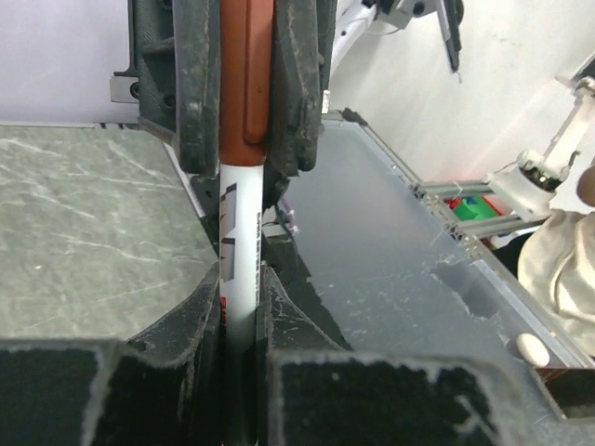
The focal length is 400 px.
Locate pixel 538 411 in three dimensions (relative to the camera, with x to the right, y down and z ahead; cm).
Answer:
(33.7, 26.4, 58.7)

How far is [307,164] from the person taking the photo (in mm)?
78

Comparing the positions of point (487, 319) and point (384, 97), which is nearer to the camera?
point (487, 319)

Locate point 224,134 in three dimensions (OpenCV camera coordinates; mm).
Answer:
(-16, -19, 86)

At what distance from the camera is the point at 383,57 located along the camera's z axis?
122.0 cm

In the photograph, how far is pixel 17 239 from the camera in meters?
0.43

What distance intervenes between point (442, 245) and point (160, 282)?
543 mm

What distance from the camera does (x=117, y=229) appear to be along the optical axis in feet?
1.62

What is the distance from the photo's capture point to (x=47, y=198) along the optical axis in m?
0.48

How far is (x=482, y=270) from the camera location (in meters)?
0.78

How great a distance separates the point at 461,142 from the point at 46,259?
1.99 meters

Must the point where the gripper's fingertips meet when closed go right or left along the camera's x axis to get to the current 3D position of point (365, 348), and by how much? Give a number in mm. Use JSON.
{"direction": "right", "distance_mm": 107}

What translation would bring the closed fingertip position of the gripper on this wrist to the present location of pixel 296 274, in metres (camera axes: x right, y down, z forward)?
(0.016, 0.054, 0.419)

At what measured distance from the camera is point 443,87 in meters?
1.55

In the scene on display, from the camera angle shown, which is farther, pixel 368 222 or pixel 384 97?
pixel 384 97

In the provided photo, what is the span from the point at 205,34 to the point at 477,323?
69.3 cm

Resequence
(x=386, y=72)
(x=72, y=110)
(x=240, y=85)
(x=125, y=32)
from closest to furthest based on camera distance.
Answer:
(x=240, y=85)
(x=125, y=32)
(x=72, y=110)
(x=386, y=72)

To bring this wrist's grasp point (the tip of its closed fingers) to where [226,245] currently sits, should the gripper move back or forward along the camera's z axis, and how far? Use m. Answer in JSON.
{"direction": "back", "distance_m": 0.051}

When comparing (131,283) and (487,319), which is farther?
(487,319)

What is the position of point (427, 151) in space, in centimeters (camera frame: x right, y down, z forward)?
(58.9, -32.5, 189.2)

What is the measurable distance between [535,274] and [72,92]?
106.4 centimetres

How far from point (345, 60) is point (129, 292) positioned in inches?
36.88

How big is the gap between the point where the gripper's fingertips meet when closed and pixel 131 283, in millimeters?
352

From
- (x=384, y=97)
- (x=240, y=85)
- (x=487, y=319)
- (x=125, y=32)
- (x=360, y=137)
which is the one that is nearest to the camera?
(x=240, y=85)

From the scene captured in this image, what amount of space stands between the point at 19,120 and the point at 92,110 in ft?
0.36

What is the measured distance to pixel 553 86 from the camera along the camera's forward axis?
2.13 meters

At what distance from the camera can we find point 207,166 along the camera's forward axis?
0.243 feet
